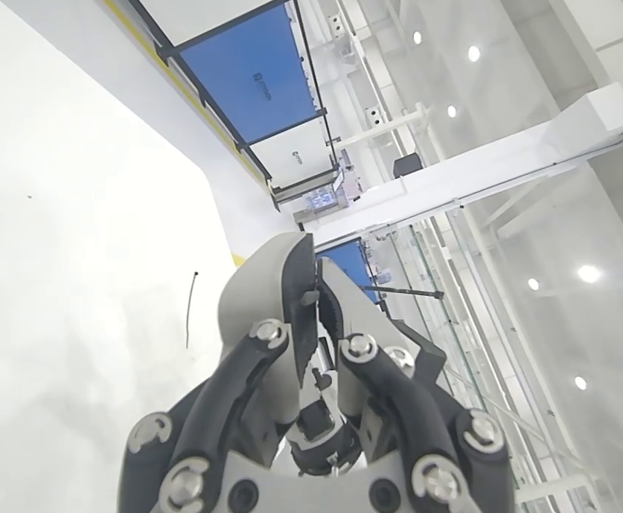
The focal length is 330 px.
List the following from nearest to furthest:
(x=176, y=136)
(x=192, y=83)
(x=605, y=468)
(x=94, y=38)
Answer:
(x=94, y=38) → (x=176, y=136) → (x=192, y=83) → (x=605, y=468)

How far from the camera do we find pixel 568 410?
396.5 centimetres

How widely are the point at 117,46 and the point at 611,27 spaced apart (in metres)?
3.58

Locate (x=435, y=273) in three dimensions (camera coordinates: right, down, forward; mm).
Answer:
(1708, 213, 4596)

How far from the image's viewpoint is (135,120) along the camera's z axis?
46.7 cm

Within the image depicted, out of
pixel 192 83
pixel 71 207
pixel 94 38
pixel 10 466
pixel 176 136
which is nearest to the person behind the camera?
pixel 10 466

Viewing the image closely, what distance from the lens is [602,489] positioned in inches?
151.13

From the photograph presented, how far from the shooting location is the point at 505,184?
300.8 cm

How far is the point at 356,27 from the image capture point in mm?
4390

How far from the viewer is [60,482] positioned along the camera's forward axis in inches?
9.36

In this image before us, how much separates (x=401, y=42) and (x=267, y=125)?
3321 millimetres

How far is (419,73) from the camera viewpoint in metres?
4.20

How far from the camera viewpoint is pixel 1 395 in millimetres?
218

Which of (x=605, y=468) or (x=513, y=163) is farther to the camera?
(x=605, y=468)

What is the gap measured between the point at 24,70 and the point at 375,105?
4560 millimetres

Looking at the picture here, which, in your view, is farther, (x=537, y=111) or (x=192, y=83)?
(x=537, y=111)

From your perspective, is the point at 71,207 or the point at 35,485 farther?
the point at 71,207

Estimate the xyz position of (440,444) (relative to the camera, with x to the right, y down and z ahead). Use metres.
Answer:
(0.024, 0.035, 0.065)

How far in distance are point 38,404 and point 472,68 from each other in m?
4.44

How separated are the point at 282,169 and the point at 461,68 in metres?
2.58

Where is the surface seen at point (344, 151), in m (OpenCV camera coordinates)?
(0.406, -1.329, 4.040)

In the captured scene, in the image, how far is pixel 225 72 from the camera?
1.76m

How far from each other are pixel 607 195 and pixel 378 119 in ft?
8.29
